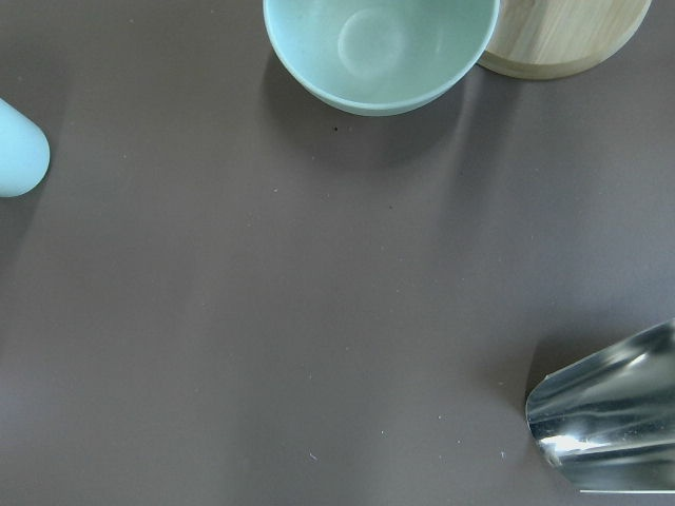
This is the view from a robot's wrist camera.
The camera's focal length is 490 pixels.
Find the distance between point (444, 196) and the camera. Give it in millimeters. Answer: The camera is 323 millimeters from point (444, 196).
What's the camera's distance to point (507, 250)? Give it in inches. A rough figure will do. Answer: 12 inches, roughly.
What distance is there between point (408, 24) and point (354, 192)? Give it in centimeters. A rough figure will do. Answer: 12 centimeters or so.
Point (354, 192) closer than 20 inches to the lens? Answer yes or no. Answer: Yes
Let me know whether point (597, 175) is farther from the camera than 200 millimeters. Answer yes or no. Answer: Yes
